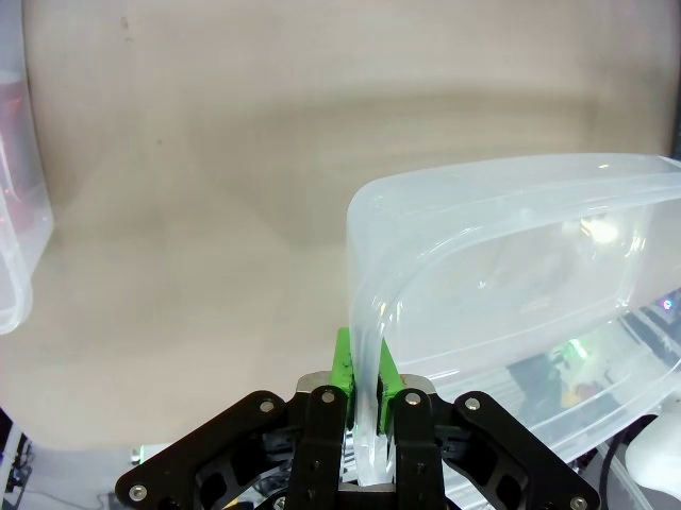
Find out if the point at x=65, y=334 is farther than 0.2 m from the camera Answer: yes
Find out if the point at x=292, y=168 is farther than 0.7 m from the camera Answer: no
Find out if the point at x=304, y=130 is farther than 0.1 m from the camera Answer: yes
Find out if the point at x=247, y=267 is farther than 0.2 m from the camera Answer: yes
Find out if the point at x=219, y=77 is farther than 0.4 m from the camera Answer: no
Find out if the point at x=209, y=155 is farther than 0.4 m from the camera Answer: no
